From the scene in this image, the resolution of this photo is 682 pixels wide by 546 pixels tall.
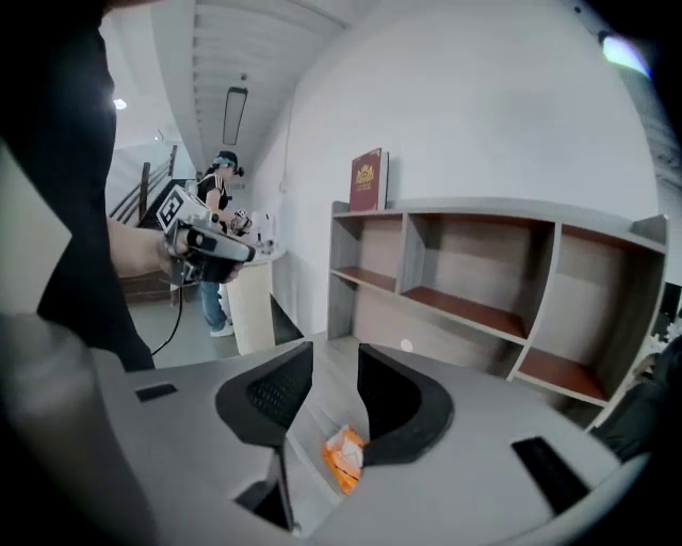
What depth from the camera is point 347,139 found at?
0.660 m

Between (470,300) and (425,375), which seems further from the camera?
(470,300)

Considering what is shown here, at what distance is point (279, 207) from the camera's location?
1520mm

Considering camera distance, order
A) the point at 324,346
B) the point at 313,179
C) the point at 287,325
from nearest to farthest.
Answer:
the point at 324,346, the point at 313,179, the point at 287,325

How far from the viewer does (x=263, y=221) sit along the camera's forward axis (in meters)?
1.658

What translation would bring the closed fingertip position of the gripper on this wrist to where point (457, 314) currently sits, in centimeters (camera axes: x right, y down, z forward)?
(26.4, 4.7, 18.8)

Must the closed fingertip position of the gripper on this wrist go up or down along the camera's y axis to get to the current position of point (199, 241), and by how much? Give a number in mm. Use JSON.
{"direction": "up", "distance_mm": 93}

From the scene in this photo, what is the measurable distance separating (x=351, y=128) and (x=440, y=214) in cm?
66.2

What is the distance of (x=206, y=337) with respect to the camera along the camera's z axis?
1.136m

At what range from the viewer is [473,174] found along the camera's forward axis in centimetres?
30.7

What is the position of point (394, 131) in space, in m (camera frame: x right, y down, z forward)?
(0.205, -0.497, 0.465)

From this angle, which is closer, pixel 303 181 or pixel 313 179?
pixel 313 179

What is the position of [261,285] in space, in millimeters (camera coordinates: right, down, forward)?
(-505, 113, 994)

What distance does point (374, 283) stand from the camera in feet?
1.619

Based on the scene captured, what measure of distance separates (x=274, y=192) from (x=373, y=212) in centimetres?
163.6

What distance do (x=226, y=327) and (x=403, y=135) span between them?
177.6 centimetres

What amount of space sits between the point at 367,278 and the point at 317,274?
20.37 inches

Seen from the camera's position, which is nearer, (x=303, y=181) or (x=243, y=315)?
(x=243, y=315)

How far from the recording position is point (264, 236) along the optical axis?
1.740 metres

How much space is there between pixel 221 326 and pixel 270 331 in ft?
1.735

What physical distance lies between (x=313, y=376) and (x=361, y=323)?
0.310 m

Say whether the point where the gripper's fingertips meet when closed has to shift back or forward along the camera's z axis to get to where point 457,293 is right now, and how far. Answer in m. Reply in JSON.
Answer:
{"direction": "forward", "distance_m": 0.272}

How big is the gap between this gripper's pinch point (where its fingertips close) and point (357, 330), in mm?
670

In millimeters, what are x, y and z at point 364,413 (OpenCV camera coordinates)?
(74, 406, 356)

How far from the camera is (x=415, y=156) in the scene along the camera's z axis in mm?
428

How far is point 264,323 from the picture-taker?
3.502 feet

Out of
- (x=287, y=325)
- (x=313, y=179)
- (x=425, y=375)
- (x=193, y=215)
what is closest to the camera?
(x=425, y=375)
